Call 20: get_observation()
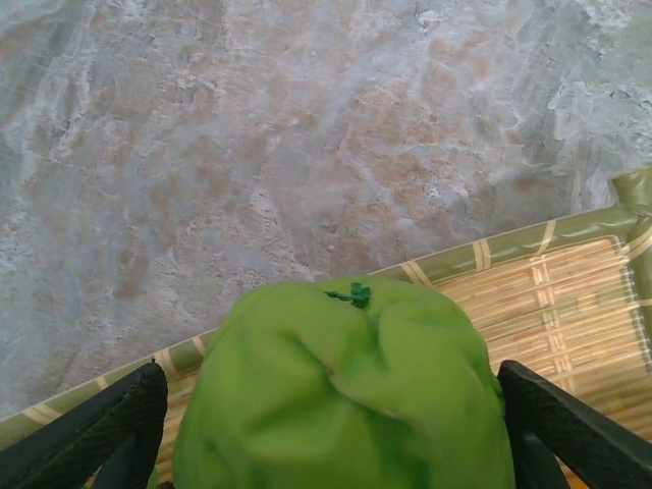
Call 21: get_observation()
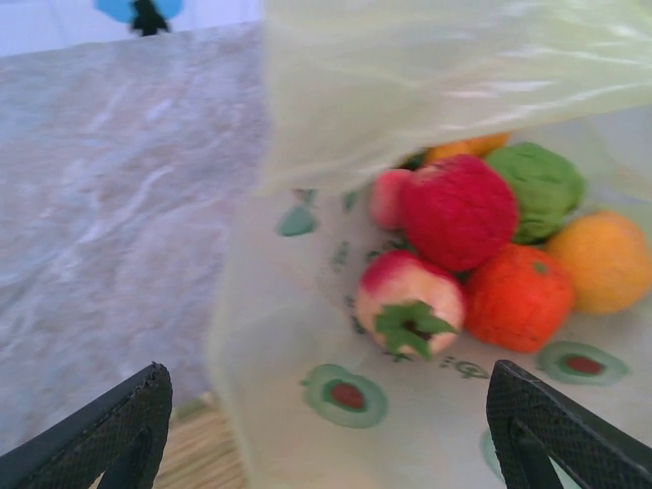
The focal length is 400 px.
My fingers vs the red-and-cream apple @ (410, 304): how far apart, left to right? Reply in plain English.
From here, 4.3 centimetres to the right.

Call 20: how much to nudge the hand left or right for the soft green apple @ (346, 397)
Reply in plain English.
Maybe 0.2 centimetres to the right.

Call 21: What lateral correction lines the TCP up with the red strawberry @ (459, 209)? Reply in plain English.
I'd say 7.1 centimetres to the right.

